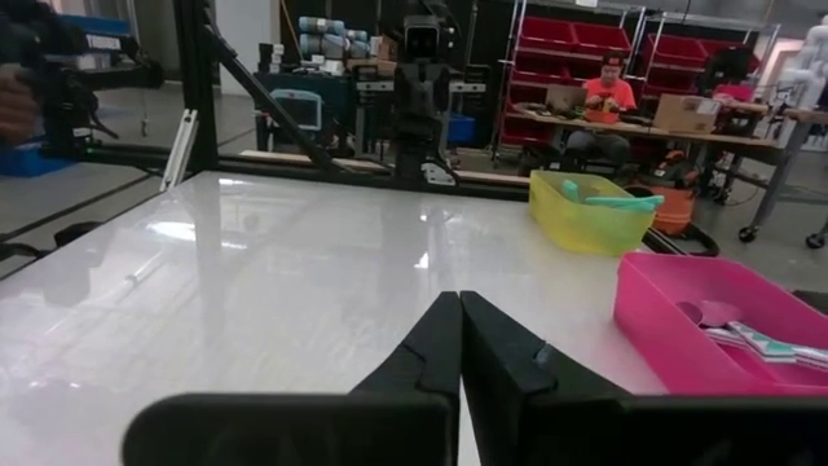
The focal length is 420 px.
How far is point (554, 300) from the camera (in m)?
0.450
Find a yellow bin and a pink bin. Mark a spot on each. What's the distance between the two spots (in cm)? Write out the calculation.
Yellow bin: at (588, 228), depth ≈ 54.7 cm
Pink bin: at (700, 366), depth ≈ 29.5 cm
Offset in the image plane ≈ 10.5 cm
Depth offset = 54.7 - 29.5 = 25.2 cm
Total distance = √(offset in the image plane² + depth offset²) = √(10.5² + 25.2²) = 27.3 cm
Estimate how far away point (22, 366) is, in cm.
28.5
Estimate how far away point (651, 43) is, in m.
4.003
